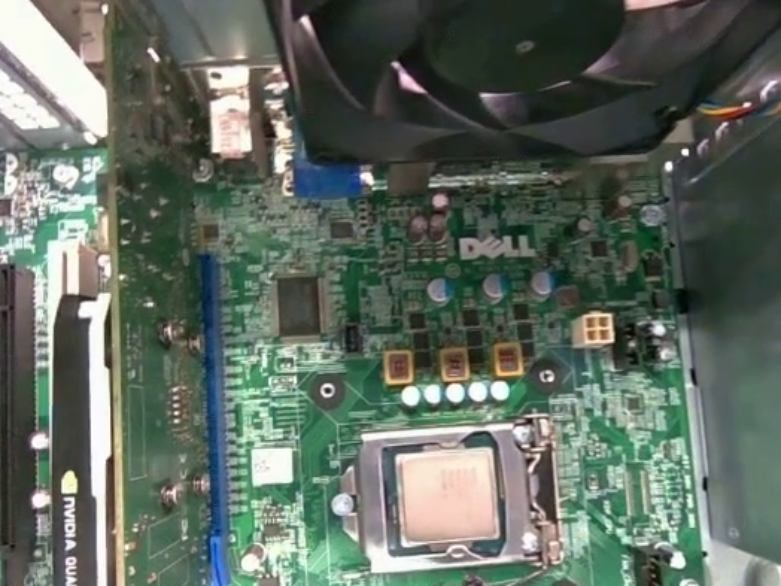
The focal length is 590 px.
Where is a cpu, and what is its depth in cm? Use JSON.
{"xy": [455, 497], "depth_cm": 18.7}
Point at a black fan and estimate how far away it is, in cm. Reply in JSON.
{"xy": [541, 75], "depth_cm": 11.7}
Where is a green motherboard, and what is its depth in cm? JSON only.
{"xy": [318, 433], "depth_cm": 19.2}
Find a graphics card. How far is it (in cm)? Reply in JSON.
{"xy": [85, 494], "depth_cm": 12.1}
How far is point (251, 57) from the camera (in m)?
0.16
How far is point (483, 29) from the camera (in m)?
0.10
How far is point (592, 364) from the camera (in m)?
0.20
